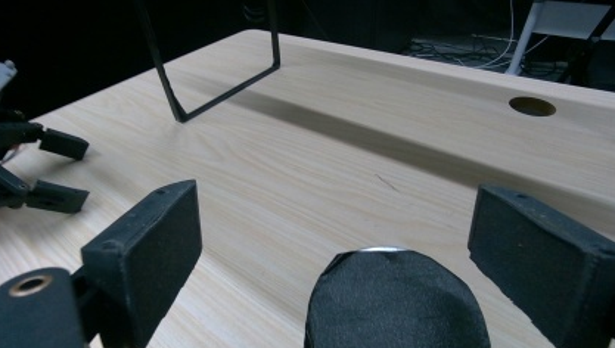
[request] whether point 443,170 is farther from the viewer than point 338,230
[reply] yes
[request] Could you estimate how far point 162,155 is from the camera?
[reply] 354 millimetres
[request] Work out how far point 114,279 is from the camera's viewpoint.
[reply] 60 millimetres
